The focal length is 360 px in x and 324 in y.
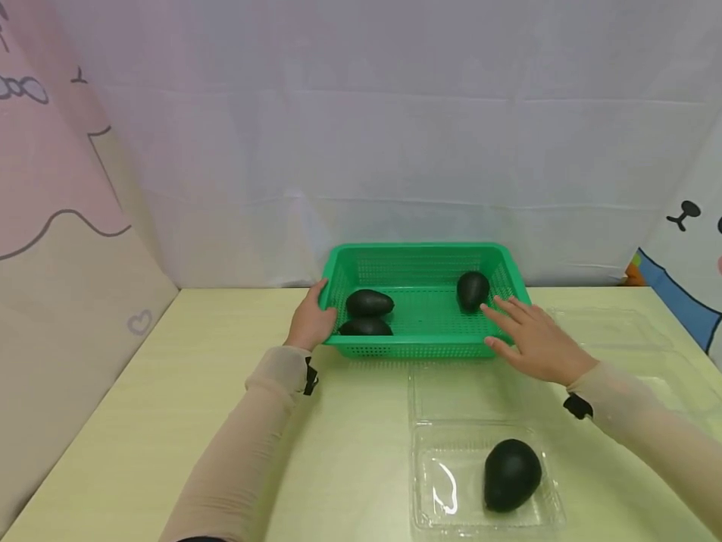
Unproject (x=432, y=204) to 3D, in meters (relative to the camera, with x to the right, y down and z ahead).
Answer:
(0.132, -0.135, 0.656)

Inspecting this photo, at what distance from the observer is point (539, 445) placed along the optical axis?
18.32 inches

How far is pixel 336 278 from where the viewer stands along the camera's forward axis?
672 mm

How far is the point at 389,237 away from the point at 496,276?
222 mm

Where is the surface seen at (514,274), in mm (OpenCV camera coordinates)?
(269, 6, 610)

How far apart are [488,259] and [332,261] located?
0.303 meters

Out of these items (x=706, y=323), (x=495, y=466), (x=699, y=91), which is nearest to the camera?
(x=495, y=466)

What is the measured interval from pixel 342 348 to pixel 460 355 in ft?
0.650

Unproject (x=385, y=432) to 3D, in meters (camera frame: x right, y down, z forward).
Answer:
(0.035, 0.252, 0.509)

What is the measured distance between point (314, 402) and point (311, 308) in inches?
6.28

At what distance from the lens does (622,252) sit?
2.272 feet

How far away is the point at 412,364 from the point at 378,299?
0.139 m

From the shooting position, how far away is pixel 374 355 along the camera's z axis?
0.600 m

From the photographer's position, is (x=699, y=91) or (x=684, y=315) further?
(x=684, y=315)

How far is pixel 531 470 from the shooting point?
1.361 feet

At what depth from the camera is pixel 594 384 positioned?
1.212 ft

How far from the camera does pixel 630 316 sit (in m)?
0.631

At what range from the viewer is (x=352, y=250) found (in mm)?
714

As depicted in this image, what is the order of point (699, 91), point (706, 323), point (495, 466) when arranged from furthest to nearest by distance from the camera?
point (706, 323) → point (699, 91) → point (495, 466)

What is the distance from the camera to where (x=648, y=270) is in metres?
0.681

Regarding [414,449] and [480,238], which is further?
[480,238]

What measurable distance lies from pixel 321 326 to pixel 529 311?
296 mm

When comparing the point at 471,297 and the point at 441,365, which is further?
the point at 471,297
